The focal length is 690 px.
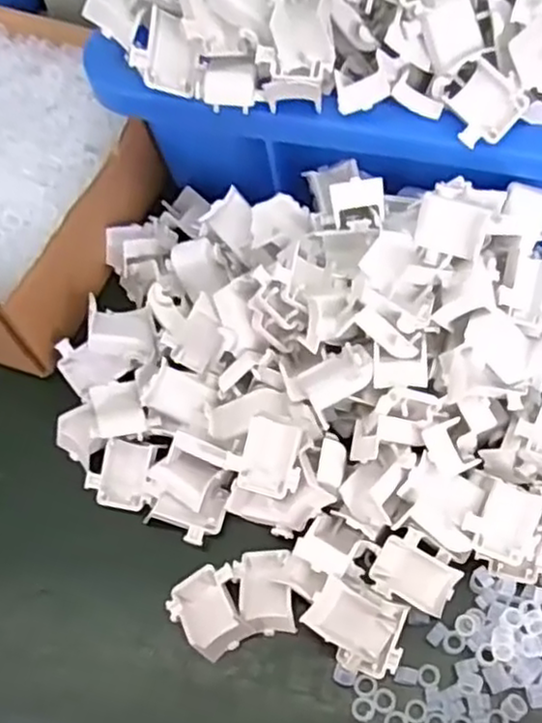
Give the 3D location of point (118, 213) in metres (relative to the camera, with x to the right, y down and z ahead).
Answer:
(-0.073, -0.070, 0.364)

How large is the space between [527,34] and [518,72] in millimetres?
12

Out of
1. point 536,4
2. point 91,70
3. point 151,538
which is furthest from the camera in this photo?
point 91,70

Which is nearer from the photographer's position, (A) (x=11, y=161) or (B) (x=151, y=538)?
(B) (x=151, y=538)

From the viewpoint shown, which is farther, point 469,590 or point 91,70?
point 91,70

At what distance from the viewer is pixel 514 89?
27.0 cm

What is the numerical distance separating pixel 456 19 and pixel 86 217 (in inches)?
6.99

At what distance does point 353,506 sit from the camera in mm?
276

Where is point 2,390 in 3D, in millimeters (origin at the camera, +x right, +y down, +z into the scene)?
(-126, 15, 347)

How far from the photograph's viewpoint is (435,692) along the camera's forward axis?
24.4 centimetres

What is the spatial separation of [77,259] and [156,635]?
0.17 m

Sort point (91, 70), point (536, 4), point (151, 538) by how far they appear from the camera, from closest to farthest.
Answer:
point (536, 4) → point (151, 538) → point (91, 70)

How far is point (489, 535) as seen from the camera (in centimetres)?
25.2

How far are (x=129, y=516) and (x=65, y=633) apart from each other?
53 millimetres

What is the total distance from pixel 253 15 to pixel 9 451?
209mm

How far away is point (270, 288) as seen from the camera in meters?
0.29

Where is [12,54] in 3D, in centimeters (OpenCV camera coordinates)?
(-13.0, -15.3, 40.1)

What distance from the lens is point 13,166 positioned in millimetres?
352

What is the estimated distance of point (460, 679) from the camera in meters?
0.24

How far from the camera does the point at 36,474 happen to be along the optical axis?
31.6cm

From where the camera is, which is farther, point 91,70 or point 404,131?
point 91,70

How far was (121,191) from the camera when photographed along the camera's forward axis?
0.36 metres

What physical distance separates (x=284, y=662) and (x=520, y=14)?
10.06 inches
